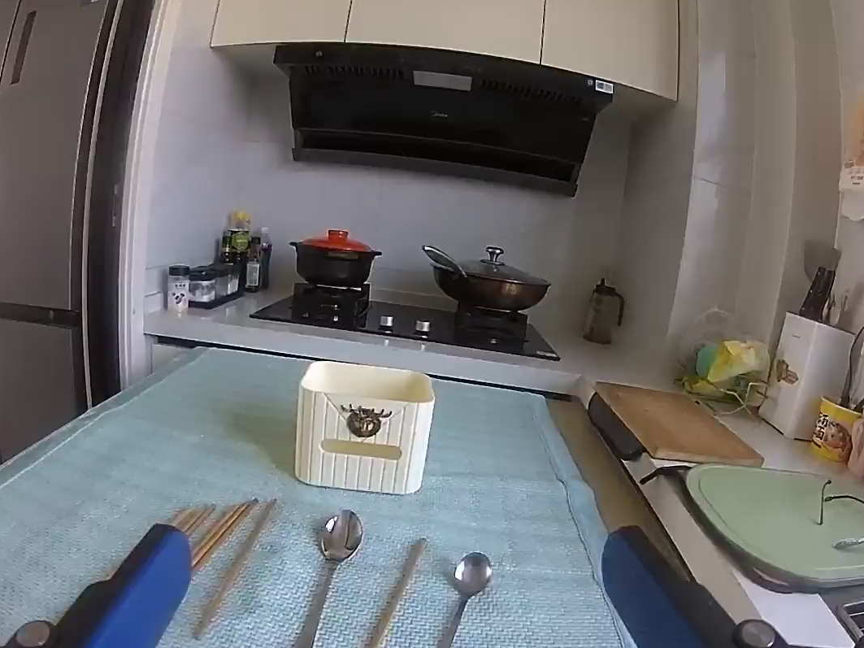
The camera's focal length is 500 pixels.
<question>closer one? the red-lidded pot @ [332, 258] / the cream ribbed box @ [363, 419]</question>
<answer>The cream ribbed box</answer>
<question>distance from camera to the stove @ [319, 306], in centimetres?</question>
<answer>129.5 cm</answer>
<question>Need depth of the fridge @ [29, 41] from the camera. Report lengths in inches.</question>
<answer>33.7 in</answer>
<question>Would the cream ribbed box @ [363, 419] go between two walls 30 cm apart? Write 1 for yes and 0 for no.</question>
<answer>1</answer>
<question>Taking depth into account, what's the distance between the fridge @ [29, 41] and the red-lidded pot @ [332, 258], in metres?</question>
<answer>1.127 m</answer>
